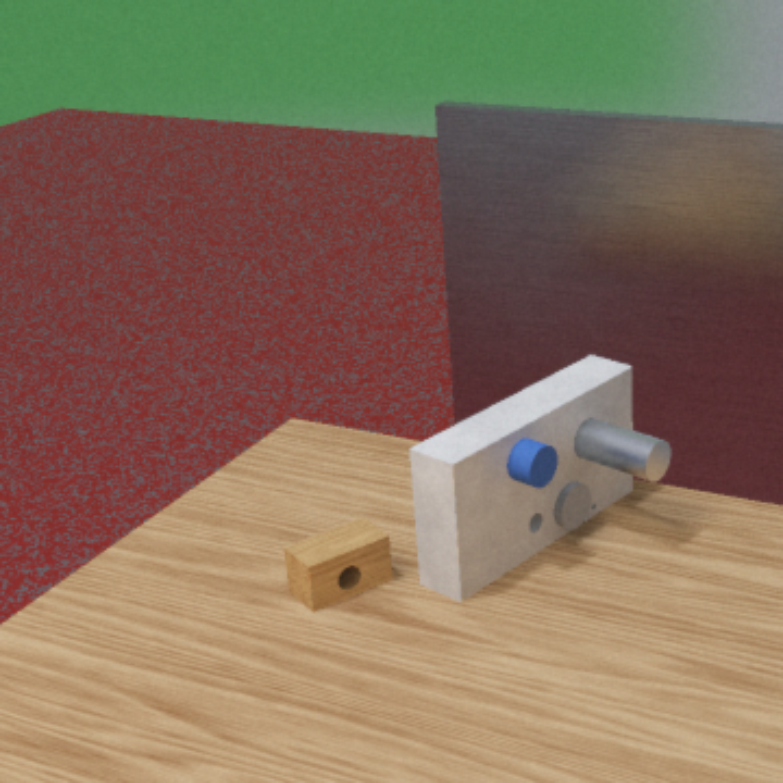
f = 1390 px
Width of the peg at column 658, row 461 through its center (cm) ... 3
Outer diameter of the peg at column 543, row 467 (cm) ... 3
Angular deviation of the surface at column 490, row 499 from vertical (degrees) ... 0
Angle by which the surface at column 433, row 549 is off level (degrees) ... 90
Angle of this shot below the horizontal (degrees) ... 24
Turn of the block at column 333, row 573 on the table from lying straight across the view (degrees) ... 32
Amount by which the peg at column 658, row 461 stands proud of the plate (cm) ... 6
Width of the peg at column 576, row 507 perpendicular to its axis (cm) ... 3
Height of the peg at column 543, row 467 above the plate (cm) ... 2
